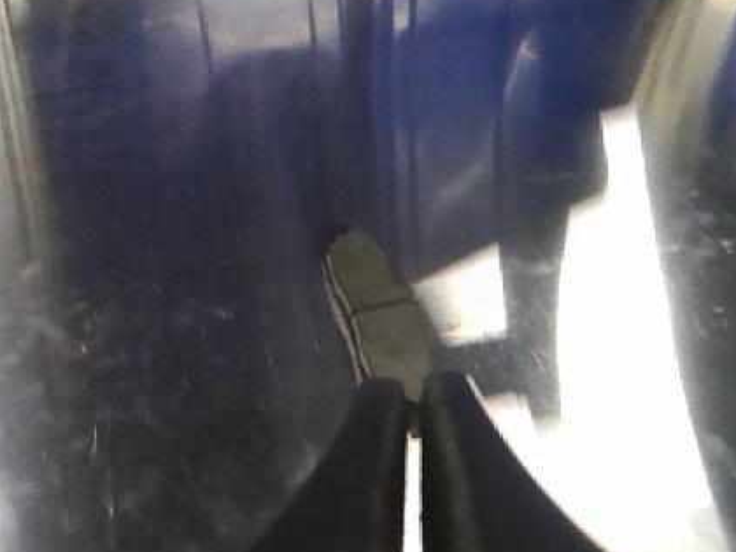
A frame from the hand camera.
1. Tell me the distance from the camera to pixel 714,184.
The camera is 20.0 inches from pixel 714,184.
2. At what distance from the camera does pixel 270,114 appear?
19.5 inches or so.
3. Work out how far pixel 174,449 is from the camera's viewpoint.
Approximately 14.4 inches.
